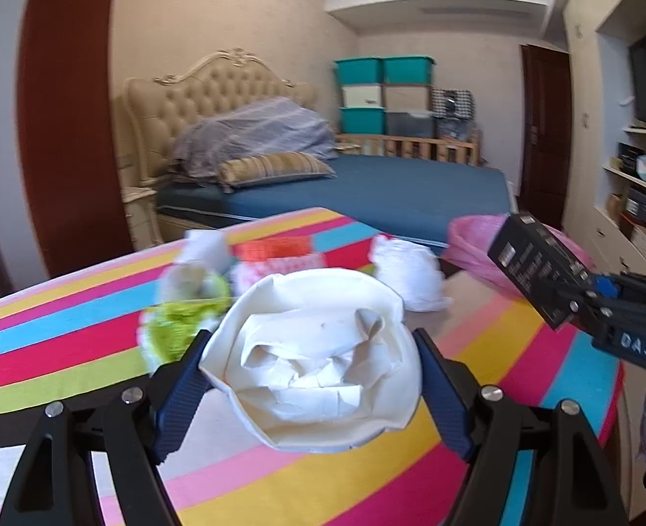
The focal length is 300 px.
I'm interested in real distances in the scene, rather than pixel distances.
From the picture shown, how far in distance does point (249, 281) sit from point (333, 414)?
0.13m

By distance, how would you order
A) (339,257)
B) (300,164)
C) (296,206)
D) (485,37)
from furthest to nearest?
(485,37)
(300,164)
(296,206)
(339,257)

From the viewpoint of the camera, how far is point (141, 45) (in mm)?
1359

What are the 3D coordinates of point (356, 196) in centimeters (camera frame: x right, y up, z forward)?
(13.6, 26.4, 117.5)

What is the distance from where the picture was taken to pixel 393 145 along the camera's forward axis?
10.540 feet

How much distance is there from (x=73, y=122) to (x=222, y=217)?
3.085 ft

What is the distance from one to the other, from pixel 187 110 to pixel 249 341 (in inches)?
86.04

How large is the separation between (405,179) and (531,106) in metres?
2.76

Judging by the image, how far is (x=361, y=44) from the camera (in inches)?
142.64

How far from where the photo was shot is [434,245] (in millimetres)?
899

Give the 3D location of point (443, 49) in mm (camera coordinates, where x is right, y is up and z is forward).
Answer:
(1651, 2847, 3052)

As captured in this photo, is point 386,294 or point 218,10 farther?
point 218,10

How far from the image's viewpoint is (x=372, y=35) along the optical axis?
3.47 meters

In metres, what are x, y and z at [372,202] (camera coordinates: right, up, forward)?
(0.188, 0.227, 1.102)

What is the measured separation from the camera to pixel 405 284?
0.859 ft

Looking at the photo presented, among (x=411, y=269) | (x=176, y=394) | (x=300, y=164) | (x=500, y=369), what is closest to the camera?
(x=176, y=394)

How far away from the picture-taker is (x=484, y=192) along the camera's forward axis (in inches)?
50.31

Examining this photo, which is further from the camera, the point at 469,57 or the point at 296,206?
the point at 469,57

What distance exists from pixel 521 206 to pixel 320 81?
288.9 centimetres

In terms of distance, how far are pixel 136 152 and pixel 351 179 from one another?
4.638 feet

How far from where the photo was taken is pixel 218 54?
6.072 feet

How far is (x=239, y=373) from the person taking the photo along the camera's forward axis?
93 millimetres
